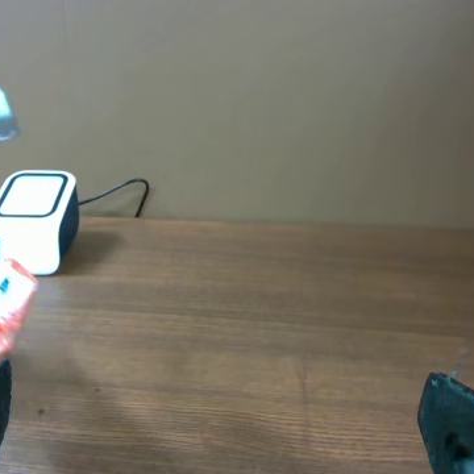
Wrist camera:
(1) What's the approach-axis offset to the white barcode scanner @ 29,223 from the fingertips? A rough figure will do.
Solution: Approximately 36 cm
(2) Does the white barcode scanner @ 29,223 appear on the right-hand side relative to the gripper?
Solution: No
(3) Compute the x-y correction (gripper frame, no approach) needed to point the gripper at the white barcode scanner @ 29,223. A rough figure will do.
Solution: Left: 21 cm and down: 11 cm
